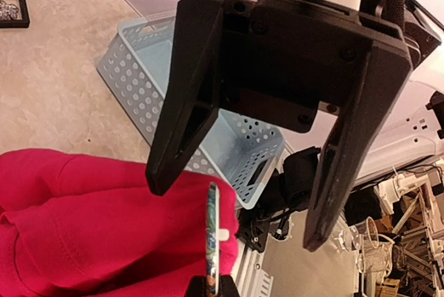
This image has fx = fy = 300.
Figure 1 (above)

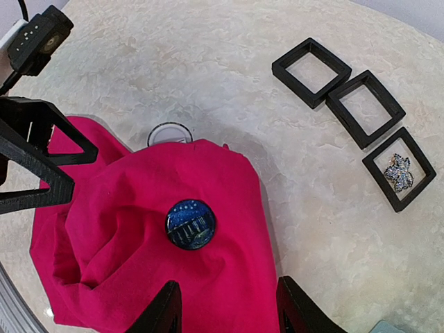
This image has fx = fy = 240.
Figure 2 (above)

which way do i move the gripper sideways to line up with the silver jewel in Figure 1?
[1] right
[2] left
[2]
